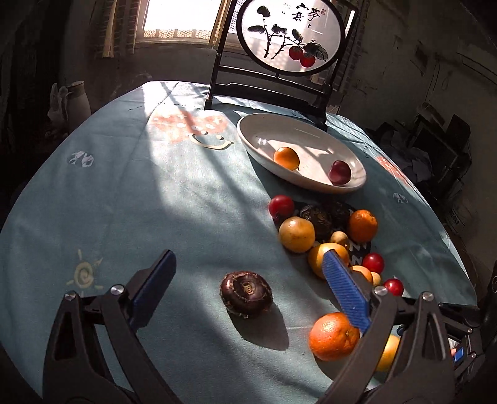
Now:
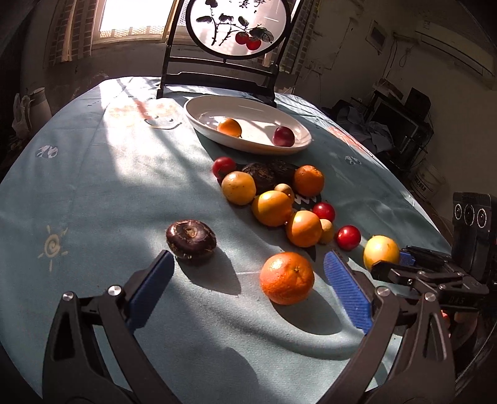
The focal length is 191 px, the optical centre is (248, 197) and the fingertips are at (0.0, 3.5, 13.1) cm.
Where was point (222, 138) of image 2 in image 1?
[279, 170]
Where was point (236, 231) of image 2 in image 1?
[291, 282]
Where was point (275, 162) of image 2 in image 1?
[332, 204]
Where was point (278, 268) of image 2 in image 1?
[330, 331]
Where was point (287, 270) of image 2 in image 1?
[339, 334]
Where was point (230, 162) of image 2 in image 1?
[288, 202]
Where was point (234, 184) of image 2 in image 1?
[295, 234]
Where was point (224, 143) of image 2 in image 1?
[280, 175]
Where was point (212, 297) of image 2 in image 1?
[262, 354]
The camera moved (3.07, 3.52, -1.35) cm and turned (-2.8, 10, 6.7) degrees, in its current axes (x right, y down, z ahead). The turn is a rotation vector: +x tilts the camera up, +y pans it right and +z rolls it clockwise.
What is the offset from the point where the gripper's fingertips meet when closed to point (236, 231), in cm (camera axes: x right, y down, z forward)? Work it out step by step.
In image 1: (291, 282)
Lens distortion: too large to triangulate
Estimated depth ≈ 18.6 cm
Right of the camera = (x − centre x) × depth / focal length = (236 − 248) × 18.6 / 191 = -1.2 cm
Down from the camera = (y − centre y) × depth / focal length = (231 − 197) × 18.6 / 191 = 3.3 cm
Offset = (right, down, depth) − fingertips = (-1.2, 3.3, 18.6) − (0.0, 3.5, 13.1) = (-1.2, -0.2, 5.5) cm
Between the fingers? no
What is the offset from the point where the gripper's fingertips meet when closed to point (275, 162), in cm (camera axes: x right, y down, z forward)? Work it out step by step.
In image 1: (332, 204)
Lens distortion: small
Corrected for the turn = (332, 204) rotated by (2.8, -10, -6.7) degrees = (294, 187)
Disparity in y = 187 − 162 = 25 px
Pixels from centre = 187 − 197 = -10 px
Depth = (focal length × move down − pixels from centre × move ahead) / disparity = (191 × 3.52 − (-10) × (-1.35)) / 25 = (672.32 − 13.5) / 25 = 658.82 / 25 = 26.4 cm
Right of the camera = (x − centre x) × depth / focal length = (275 − 248) × 26.4 / 191 = 3.7 cm
Down from the camera = (y − centre y) × depth / focal length = (162 − 197) × 26.4 / 191 = -4.8 cm
Offset = (right, down, depth) − fingertips = (3.7, -4.8, 26.4) − (0.0, 3.5, 13.1) = (3.7, -8.3, 13.3) cm
Between the fingers? no
